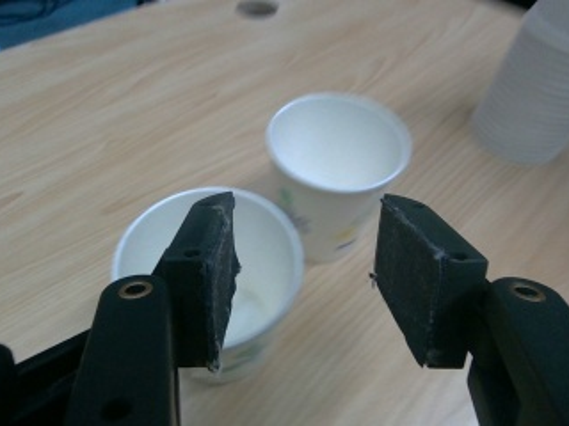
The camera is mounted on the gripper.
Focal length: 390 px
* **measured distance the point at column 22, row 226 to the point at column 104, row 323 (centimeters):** 23.5
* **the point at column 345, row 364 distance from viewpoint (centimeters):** 20.7
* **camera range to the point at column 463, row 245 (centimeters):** 7.9
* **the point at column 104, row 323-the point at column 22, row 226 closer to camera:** point at column 104, row 323
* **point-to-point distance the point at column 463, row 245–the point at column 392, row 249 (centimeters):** 2.1
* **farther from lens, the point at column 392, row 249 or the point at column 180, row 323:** point at column 392, row 249
